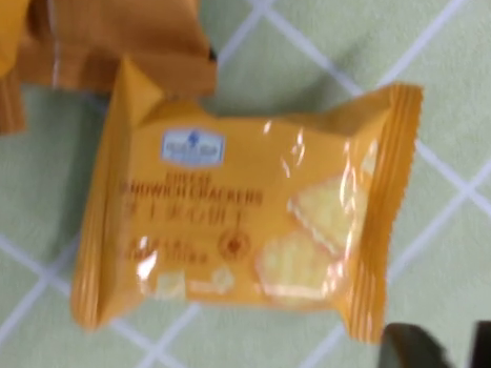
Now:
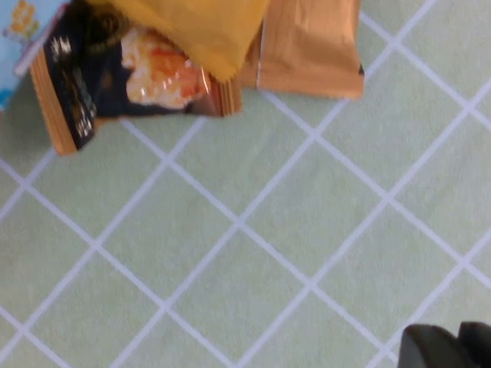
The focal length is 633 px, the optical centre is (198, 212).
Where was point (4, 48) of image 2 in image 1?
out of view
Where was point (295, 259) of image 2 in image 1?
[132, 320]
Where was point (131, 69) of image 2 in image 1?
out of view
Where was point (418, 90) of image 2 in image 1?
[297, 80]
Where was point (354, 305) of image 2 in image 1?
out of view
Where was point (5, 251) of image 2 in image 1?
out of view
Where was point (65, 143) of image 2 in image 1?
out of view
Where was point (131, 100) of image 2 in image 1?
out of view
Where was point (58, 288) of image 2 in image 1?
out of view
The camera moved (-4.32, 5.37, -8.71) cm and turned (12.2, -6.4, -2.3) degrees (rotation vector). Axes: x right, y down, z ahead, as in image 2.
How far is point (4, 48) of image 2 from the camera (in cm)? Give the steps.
In image 1: out of view, so can't triangulate
Depth by eye: about 21.0 cm
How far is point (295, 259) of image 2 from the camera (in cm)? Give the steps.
In image 1: (132, 320)
Lens distortion: small
Corrected for the turn = (132, 320) rotated by (-12.2, 6.4, 2.3) degrees = (194, 464)
Disparity in y = 464 - 259 = 205 px
Pixels from centre = 464 - 212 = 252 px
Depth = (focal length * move down - pixels from centre * move ahead) / disparity = (633 * 5.37 - 252 * (-8.71)) / 205 = (3399.21 - (-2194.92)) / 205 = 5594.13 / 205 = 27.3 cm
